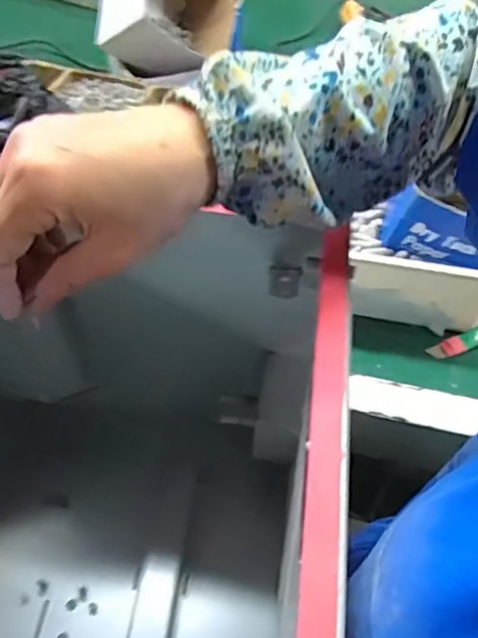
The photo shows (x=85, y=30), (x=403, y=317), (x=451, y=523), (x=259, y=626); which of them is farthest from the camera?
(x=85, y=30)

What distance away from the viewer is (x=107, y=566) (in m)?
0.514

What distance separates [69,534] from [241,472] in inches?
6.94

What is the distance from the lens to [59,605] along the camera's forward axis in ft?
1.611

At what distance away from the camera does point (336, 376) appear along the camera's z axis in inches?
11.36

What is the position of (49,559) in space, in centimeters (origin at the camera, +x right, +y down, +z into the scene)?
(-17.1, 21.8, 50.8)

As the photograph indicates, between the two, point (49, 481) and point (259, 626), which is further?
point (49, 481)

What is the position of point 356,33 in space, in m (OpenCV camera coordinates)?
(0.055, -0.132, 0.280)

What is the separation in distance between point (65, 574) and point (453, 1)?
51.22 inches

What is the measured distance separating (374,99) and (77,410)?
43.9 centimetres

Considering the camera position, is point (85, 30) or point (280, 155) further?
point (85, 30)

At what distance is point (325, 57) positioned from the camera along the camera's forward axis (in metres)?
0.266

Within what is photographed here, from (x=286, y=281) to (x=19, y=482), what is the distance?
1.086 ft

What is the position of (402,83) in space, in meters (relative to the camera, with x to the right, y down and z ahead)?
(0.076, -0.108, 0.274)

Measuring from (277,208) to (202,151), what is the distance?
0.049m

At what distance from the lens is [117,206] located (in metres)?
0.238

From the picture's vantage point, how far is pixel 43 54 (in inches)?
40.44

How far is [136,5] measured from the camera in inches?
28.24

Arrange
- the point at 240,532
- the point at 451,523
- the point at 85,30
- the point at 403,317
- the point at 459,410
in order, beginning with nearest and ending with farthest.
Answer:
the point at 451,523 → the point at 240,532 → the point at 459,410 → the point at 403,317 → the point at 85,30

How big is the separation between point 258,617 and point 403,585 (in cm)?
32.1

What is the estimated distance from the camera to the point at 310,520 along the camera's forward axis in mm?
252

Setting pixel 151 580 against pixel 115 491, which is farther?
pixel 115 491

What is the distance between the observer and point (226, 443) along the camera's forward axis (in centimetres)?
60.1
